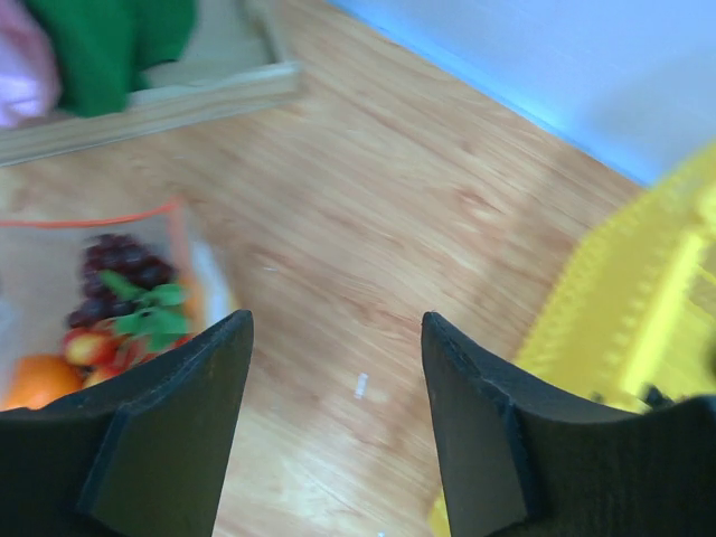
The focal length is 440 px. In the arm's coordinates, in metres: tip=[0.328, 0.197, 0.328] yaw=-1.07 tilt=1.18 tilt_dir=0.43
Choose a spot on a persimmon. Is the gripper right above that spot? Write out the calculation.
Persimmon: pixel (43, 377)
Going straight down, the gripper lands at: (297, 377)
Error right in the picture ≈ -0.183 m
Error up in the picture ≈ -0.009 m
Picture right, in the arm's axes = (cos(yaw), sin(yaw)) = (cos(-1.07), sin(-1.07)) = (0.480, -0.877)
Picture up, in the arm's axes = (-sin(yaw), cos(yaw)) = (0.877, 0.480)
Move = error right · picture right + error up · picture up = -0.183 · (0.480, -0.877) + (-0.009) · (0.877, 0.480) = (-0.096, 0.156) m
New position = tip + move = (0.328, 0.197) + (-0.096, 0.156) = (0.232, 0.353) m
Distance to move = √((-0.096)² + 0.156²) = 0.183 m
Lined up (within 0.02 m)? 0.183 ≥ 0.02, so no
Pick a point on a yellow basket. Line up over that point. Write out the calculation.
Yellow basket: pixel (624, 324)
Going straight down, the gripper lands at: (297, 377)
Error right in the picture ≈ 0.209 m
Error up in the picture ≈ 0.024 m
Picture right, in the arm's axes = (cos(yaw), sin(yaw)) = (cos(-1.07), sin(-1.07)) = (0.480, -0.877)
Picture up, in the arm's axes = (-sin(yaw), cos(yaw)) = (0.877, 0.480)
Move = error right · picture right + error up · picture up = 0.209 · (0.480, -0.877) + 0.024 · (0.877, 0.480) = (0.121, -0.172) m
New position = tip + move = (0.328, 0.197) + (0.121, -0.172) = (0.449, 0.025) m
Distance to move = √(0.121² + (-0.172)²) = 0.210 m
Lined up before moving (within 0.02 m)? 0.210 ≥ 0.02, so no
